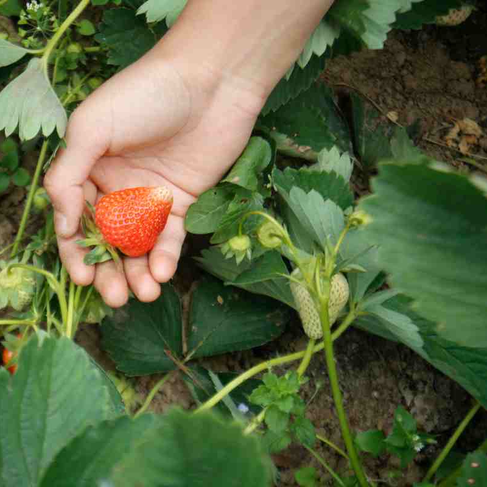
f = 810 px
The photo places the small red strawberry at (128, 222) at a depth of 15 inches.
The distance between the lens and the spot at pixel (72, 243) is 16 inches.
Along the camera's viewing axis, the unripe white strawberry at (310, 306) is 15 inches out.
